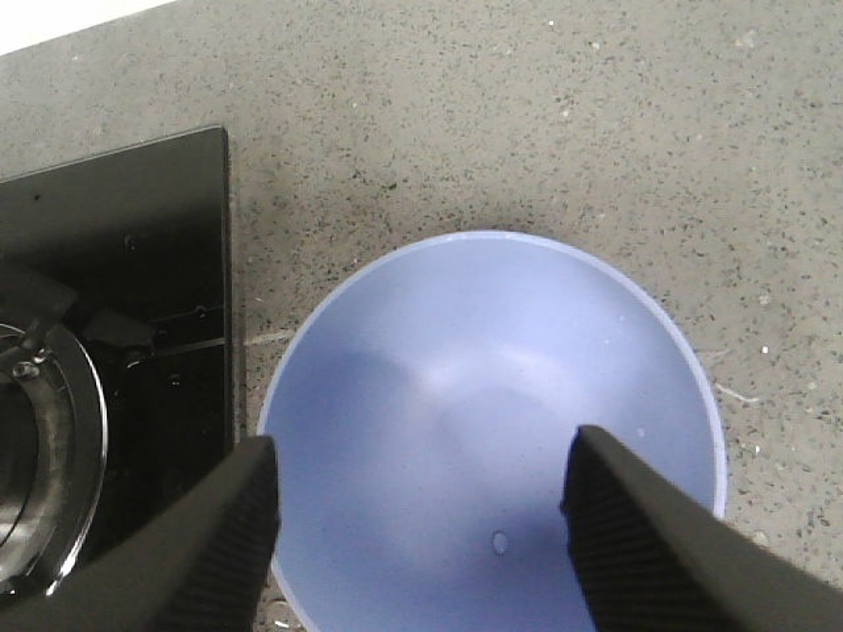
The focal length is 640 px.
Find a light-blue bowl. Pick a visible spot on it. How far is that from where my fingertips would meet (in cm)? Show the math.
Where the fingertips would meet: at (430, 477), depth ≈ 11.7 cm
Light-blue bowl: at (431, 394), depth ≈ 28.1 cm
Forward = object depth - fingertip depth = 28.1 - 11.7 = 16.4 cm
Right of the fingertips ≈ 0.1 cm
Down from the fingertips ≈ 0.8 cm
Distance = √(forward² + right² + down²) = √(16.4² + 0.1² + 0.8²) = 16.4 cm
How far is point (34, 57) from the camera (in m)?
0.43
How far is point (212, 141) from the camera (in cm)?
36.5
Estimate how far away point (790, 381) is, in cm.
25.7
